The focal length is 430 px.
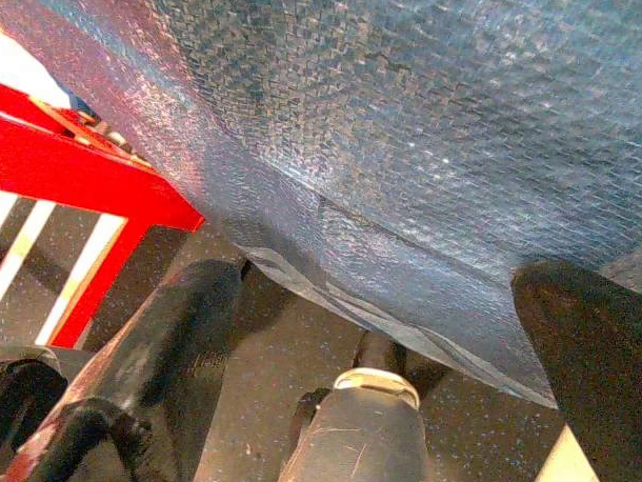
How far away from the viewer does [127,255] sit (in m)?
0.596

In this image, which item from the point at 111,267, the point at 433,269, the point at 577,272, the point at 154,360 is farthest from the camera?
the point at 111,267

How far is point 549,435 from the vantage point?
0.584m

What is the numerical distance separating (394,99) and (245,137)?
5.8 centimetres

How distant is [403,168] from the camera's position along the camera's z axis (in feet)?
0.304

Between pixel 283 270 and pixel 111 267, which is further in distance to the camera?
pixel 111 267

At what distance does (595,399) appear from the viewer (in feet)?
0.245

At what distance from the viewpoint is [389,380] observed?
304mm

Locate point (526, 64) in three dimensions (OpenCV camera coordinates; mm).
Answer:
(30, -26, 62)

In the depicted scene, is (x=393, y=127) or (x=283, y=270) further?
(x=283, y=270)

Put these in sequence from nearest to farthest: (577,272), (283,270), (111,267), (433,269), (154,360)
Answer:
(154,360) → (577,272) → (433,269) → (283,270) → (111,267)

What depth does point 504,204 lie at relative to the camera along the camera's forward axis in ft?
0.296

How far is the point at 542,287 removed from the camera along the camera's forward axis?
0.279ft

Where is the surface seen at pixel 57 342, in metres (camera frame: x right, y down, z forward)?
(-0.366, 0.141, 0.592)

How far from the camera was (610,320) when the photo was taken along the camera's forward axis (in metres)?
0.069

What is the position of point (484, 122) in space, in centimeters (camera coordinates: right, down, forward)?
(2.8, -2.0, 7.3)

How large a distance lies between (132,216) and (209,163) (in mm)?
438

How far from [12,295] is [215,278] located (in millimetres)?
871

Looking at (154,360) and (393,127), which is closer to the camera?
(154,360)

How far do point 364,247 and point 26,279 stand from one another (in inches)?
32.08

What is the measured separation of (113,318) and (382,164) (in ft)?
2.415

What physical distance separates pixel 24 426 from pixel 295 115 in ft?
1.211

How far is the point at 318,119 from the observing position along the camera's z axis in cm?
9.3
